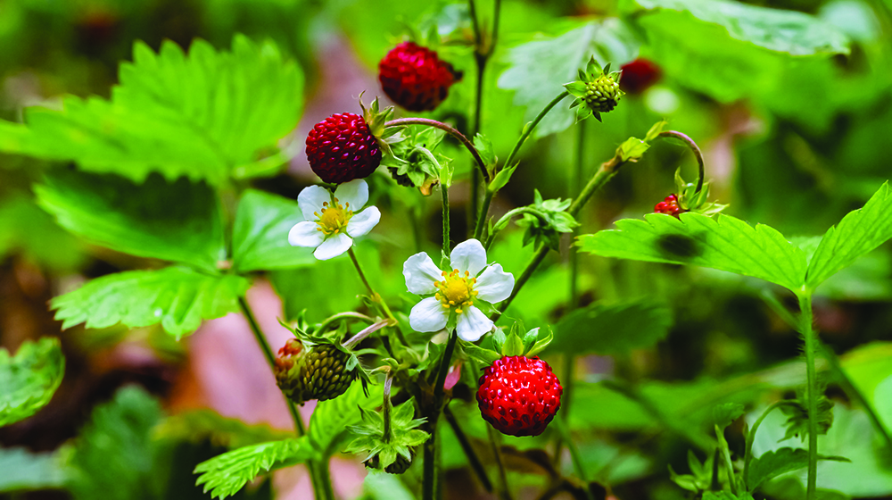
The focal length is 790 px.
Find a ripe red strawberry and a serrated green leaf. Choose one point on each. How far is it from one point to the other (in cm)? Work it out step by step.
Ripe red strawberry: pixel (519, 395), depth ≈ 10.7 cm
Serrated green leaf: pixel (703, 245), depth ≈ 12.7 cm
Offset in the image plane ≈ 3.7 cm
Depth offset = 12.7 - 10.7 = 2.0 cm
Distance = sqrt(offset in the image plane^2 + depth offset^2) = sqrt(3.7^2 + 2.0^2) = 4.2 cm
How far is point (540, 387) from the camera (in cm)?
10.8
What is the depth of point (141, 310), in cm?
15.5
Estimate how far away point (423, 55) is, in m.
0.148
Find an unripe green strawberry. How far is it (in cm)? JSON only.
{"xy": [312, 371], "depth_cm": 11.4}
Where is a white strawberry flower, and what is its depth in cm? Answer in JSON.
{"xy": [456, 290], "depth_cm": 11.2}
